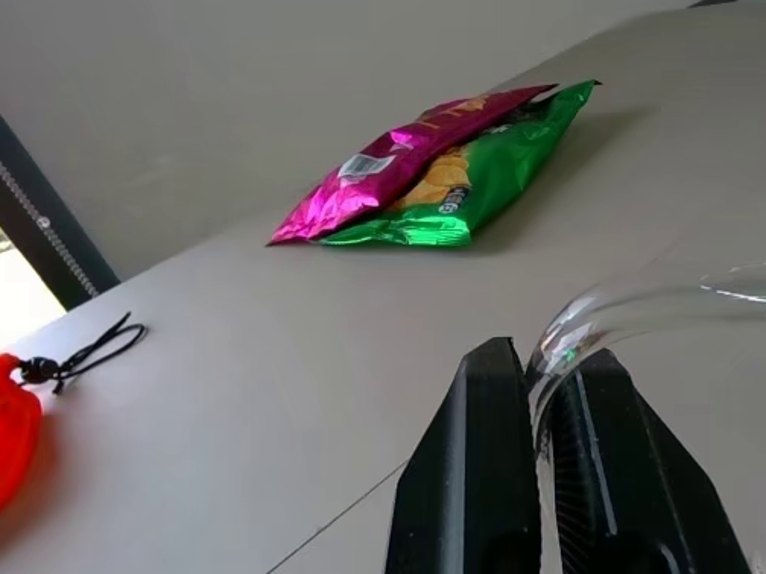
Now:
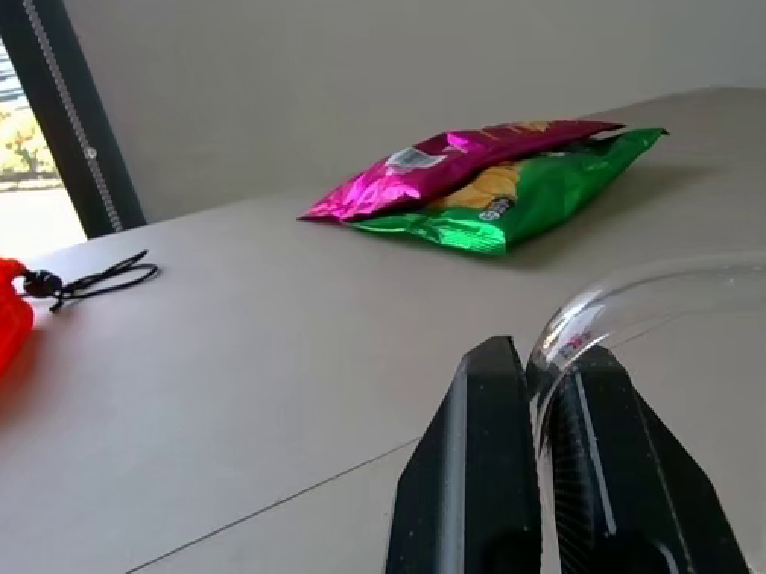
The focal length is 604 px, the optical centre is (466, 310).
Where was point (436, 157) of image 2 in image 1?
[385, 158]
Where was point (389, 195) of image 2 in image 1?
[349, 207]
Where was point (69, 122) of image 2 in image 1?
[14, 197]
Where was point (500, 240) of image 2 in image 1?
[464, 230]
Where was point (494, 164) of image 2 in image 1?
[442, 154]
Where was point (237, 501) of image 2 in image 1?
[281, 541]
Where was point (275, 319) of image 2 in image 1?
[270, 356]
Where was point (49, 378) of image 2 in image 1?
[73, 462]
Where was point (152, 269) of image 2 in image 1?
[140, 329]
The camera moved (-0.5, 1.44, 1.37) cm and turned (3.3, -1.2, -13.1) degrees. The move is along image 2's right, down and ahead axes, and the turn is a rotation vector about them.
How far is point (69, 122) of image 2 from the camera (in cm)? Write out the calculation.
Same point in image 1: (14, 197)
Lens distortion: too large to triangulate
Estimated depth: about 64.9 cm
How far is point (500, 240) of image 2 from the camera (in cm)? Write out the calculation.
Same point in image 1: (464, 230)
Lens distortion: small
Corrected for the turn = (464, 230) rotated by (-3.3, 1.2, 13.1) degrees = (491, 268)
Disparity in y = 268 - 240 = 28 px
Pixels from centre = 268 - 310 = -42 px
Depth = (focal length * move down - pixels from centre * move ahead) / disparity = (604 * 1.44 - (-42) * 1.37) / 28 = (869.76 - (-57.54)) / 28 = 927.3 / 28 = 33.1 cm
